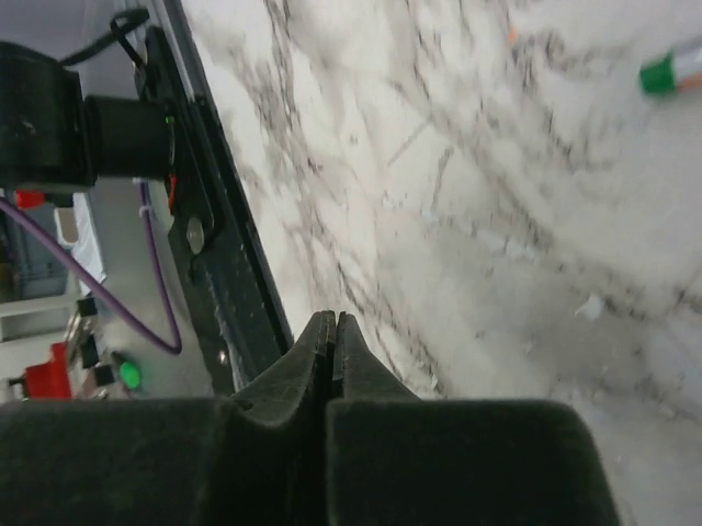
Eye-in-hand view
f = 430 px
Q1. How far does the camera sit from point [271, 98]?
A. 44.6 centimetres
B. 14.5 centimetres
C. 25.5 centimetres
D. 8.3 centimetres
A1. C

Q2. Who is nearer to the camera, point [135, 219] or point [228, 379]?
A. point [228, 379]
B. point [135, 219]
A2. A

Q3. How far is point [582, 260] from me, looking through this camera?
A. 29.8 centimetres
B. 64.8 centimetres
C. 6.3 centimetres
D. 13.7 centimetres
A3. D

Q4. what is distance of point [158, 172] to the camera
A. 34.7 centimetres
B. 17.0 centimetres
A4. A

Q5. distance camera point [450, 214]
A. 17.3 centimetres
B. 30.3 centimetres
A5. A

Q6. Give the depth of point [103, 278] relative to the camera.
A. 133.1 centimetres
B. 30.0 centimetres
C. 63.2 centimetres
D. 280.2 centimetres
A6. C

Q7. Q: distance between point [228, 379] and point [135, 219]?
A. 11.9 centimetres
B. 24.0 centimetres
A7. B

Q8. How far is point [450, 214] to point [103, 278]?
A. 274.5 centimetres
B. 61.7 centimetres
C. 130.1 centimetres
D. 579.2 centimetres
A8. B

